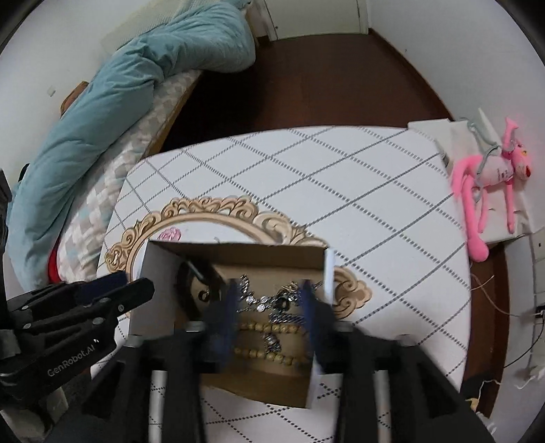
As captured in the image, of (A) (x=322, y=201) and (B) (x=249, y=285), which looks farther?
(A) (x=322, y=201)

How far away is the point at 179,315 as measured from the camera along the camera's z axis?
22.0 cm

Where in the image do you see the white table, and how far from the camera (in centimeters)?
[340,189], 23.8 centimeters

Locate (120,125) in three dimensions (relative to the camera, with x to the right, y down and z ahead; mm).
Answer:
(-365, -237, 384)

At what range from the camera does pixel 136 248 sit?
0.283 metres

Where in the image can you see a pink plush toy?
(490,182)

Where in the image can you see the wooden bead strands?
(270, 357)

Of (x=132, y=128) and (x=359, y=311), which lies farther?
(x=132, y=128)

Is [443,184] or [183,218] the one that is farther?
[183,218]

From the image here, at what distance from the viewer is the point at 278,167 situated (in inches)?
10.68

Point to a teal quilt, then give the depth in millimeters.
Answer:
[131, 98], 373 millimeters

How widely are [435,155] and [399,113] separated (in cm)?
83.9

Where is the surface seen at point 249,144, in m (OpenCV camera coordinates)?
(-0.033, -0.113, 0.302)

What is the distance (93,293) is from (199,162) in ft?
0.800

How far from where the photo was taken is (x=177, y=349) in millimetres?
58

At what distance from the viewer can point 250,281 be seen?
0.219 m

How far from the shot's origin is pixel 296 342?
0.599ft

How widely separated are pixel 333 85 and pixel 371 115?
31.7 centimetres

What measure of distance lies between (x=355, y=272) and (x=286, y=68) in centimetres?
143.8

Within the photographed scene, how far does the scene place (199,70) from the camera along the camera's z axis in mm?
662

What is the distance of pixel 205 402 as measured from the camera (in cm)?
17.3
